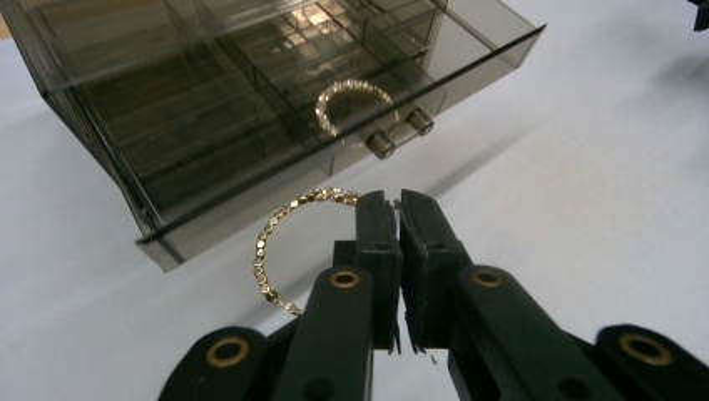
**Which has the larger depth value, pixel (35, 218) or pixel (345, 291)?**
pixel (35, 218)

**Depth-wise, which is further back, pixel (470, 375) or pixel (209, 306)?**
pixel (209, 306)

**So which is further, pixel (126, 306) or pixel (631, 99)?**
pixel (631, 99)

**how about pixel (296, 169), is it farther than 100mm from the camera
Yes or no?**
yes

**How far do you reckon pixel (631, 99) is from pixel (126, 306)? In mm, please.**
426mm

